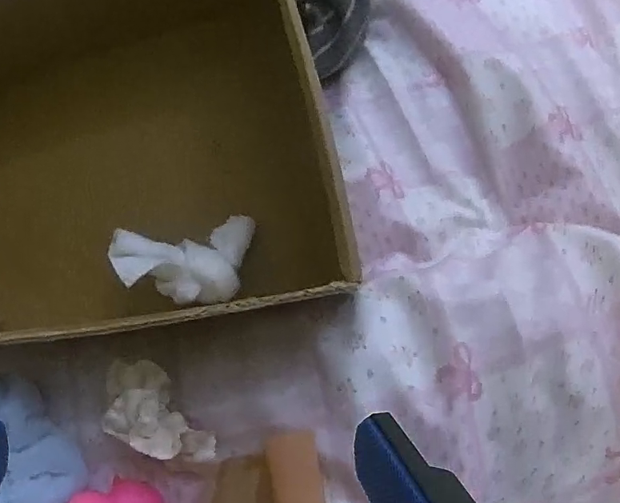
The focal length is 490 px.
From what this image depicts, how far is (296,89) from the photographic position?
271mm

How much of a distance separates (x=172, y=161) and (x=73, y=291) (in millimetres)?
96

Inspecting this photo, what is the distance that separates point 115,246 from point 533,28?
30.9 cm

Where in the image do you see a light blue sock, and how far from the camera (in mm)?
[21,469], 190 mm

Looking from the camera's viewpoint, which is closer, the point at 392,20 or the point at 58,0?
the point at 58,0

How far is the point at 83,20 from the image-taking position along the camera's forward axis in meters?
0.244

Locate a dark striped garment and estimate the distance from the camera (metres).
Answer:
(329, 5), 0.295 metres

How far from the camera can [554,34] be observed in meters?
0.291

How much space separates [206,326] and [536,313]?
157 millimetres

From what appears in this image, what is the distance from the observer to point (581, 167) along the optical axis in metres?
0.247

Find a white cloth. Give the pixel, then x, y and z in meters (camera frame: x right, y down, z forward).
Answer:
(189, 257), at (-0.060, 0.003, 0.239)

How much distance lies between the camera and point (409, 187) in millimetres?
274

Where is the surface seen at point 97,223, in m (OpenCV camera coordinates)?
(-0.123, -0.018, 0.269)

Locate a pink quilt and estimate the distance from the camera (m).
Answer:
(589, 133), 0.255 m

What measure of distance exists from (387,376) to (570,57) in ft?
0.804

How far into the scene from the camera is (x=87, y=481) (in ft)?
0.680

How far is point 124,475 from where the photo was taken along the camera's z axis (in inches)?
8.26

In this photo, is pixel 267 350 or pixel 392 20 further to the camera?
pixel 392 20

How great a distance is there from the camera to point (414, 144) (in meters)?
0.287

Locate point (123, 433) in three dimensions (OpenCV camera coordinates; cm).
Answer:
(-7.8, 7.9, 19.1)

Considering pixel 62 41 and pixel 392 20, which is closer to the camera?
pixel 62 41
